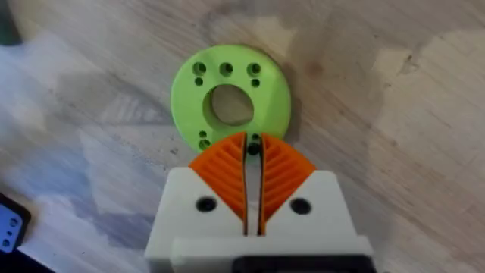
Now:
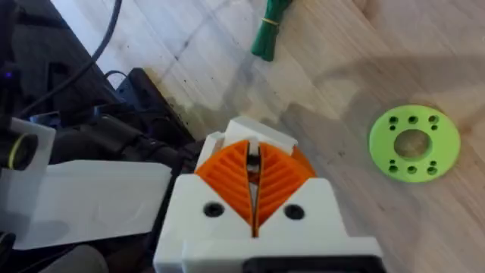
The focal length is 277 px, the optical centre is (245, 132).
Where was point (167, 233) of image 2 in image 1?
on the gripper
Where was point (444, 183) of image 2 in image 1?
[312, 151]
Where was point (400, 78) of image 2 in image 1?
[199, 19]
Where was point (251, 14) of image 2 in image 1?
out of view
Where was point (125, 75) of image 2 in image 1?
out of view
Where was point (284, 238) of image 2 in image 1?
on the gripper
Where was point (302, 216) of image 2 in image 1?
on the gripper
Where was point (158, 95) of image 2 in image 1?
out of view
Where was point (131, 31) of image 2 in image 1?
out of view
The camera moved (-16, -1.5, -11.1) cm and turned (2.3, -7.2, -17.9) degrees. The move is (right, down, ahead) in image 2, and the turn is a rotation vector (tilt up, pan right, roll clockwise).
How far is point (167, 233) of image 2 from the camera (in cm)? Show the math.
In image 1: it moves with the camera, so can't triangulate
Depth by eye ≈ 10.6 cm
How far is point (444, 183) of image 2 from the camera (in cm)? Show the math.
In image 1: (312, 151)
Lens distortion: small
Without the rotation = (312, 151) rotated by (-2.3, 7.2, 17.9) degrees = (339, 189)
Parallax in x = 339 - 444 = -105 px
Pixels from centre = 339 - 245 = 94 px
Depth = (focal length × move right - pixels from centre × move ahead) / parallax = (277 × (-16) - 94 × (-11.1)) / (-105) = (-4432 - (-1043.4)) / (-105) = -3388.6 / (-105) = 32.3 cm
